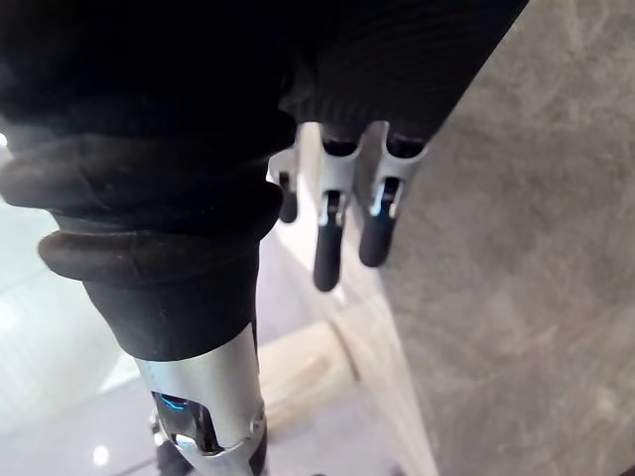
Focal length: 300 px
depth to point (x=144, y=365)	7cm
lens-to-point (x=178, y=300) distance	6cm
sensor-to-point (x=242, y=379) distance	8cm
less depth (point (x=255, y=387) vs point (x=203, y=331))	Point (x=203, y=331)
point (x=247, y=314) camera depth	7cm
